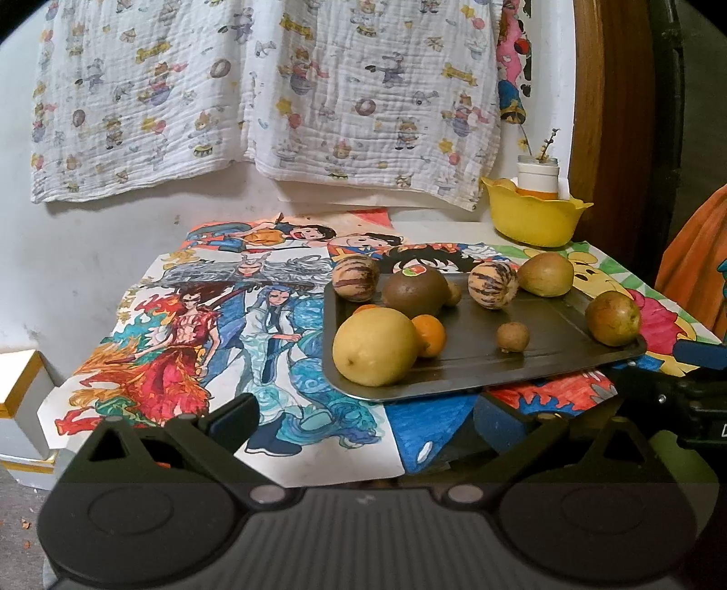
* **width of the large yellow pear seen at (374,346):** 6 centimeters.
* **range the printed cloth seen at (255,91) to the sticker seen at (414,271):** 40 centimeters.
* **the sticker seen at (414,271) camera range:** 30 centimeters.
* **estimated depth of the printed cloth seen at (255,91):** 43 centimeters.
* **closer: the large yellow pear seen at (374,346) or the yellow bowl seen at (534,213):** The large yellow pear.
